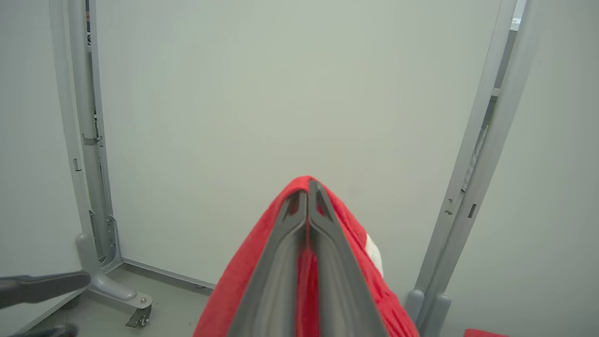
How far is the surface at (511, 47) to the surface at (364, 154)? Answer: around 36.0 cm
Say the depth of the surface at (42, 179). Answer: around 50.6 cm
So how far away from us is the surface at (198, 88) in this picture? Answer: around 57.8 cm
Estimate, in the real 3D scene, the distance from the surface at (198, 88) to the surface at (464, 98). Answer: around 62.1 cm
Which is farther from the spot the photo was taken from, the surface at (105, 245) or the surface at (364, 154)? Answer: the surface at (105, 245)
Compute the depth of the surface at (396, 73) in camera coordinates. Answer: around 49.2 cm
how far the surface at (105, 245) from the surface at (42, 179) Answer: around 34.3 cm
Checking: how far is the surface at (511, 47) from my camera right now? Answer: around 43.6 cm
